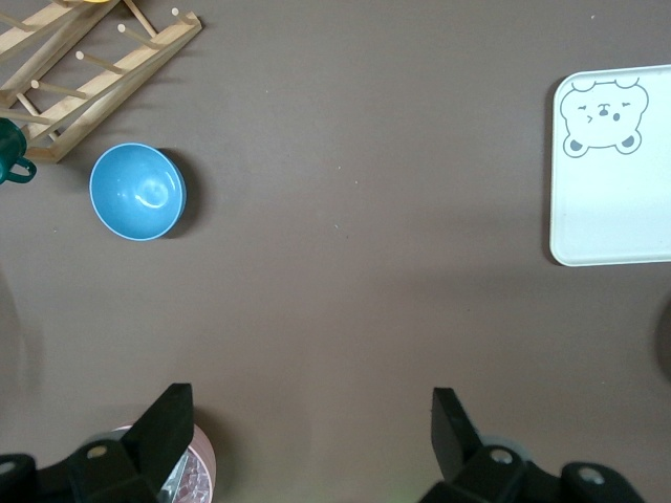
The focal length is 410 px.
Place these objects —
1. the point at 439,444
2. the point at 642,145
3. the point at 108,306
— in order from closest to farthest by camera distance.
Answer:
the point at 439,444
the point at 642,145
the point at 108,306

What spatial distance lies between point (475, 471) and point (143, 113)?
64.6 centimetres

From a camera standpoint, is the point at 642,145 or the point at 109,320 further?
the point at 109,320

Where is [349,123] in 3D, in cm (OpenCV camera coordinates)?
(1.5, -19.0, 57.9)

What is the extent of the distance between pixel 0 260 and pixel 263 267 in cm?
43.0

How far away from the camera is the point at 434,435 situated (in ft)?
0.479

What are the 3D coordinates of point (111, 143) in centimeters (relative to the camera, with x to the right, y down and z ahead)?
(-34.0, -17.0, 60.4)

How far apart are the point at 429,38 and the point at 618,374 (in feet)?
1.893

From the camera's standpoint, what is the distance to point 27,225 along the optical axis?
2.086 ft

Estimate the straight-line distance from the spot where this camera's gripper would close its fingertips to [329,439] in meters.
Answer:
0.563

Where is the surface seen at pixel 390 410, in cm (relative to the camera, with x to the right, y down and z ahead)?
(8.4, 24.9, 65.6)

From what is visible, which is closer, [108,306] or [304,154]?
[304,154]

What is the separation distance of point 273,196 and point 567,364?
0.521 metres

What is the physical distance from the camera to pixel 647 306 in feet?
1.976

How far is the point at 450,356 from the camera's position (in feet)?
2.079

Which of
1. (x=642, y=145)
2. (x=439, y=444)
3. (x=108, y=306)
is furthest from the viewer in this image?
(x=108, y=306)

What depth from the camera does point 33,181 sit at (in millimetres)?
623

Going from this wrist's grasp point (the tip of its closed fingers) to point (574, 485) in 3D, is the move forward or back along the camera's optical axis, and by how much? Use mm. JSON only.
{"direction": "back", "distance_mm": 72}

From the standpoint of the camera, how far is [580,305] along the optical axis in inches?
23.92

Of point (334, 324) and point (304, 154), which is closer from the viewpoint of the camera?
point (304, 154)

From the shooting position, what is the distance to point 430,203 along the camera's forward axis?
59.4cm

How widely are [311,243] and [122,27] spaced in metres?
0.357

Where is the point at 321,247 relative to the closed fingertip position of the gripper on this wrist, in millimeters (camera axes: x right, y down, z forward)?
(-16, -75, 450)

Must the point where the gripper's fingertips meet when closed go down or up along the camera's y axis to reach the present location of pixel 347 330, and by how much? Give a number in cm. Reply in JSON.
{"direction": "down", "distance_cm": 5.4}

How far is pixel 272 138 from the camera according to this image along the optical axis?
0.590m

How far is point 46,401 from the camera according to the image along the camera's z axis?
2.266ft

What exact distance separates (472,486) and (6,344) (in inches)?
32.83
